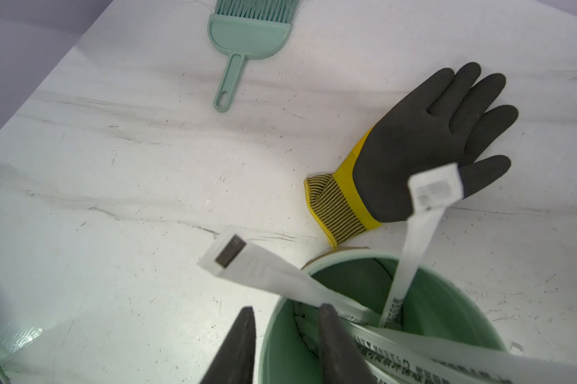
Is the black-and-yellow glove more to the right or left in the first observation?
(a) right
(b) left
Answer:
(a) right
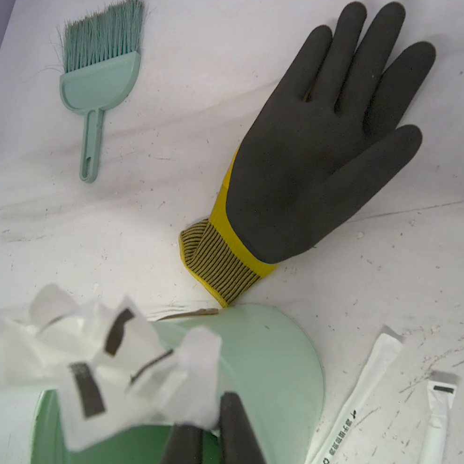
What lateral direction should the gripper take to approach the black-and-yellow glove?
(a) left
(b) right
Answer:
(b) right
